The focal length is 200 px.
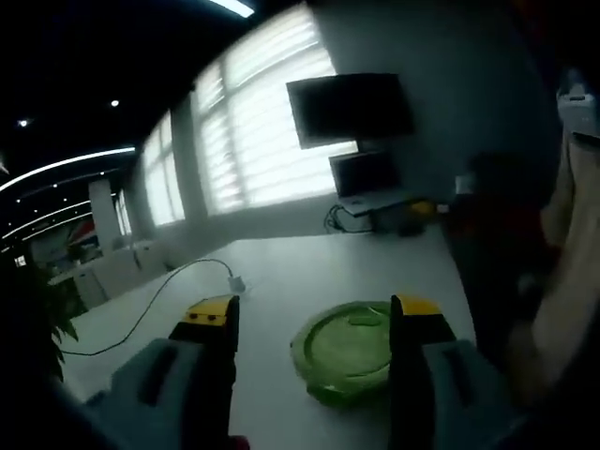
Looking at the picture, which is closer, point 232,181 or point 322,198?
point 322,198

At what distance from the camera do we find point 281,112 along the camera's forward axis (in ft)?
4.712

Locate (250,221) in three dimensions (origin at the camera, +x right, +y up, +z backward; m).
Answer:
(-0.537, -0.056, -1.822)

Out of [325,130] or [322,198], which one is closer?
[325,130]

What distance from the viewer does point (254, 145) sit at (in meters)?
1.615

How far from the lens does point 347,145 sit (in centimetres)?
127.1

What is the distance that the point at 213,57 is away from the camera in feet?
5.230

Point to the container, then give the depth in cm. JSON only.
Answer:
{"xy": [345, 352], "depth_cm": 20.0}

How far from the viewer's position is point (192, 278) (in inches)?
28.44

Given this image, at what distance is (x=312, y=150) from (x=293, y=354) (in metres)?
1.355

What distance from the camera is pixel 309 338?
23.0 centimetres

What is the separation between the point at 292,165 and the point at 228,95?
1.077m

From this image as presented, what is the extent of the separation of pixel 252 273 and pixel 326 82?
92.6 centimetres

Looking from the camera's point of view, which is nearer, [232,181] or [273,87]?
[273,87]

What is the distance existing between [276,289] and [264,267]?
20.5 cm

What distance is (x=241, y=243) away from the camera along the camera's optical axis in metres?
1.202

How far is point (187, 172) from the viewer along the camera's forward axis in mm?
2102

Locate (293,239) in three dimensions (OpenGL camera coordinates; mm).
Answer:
(-72, -125, -1037)
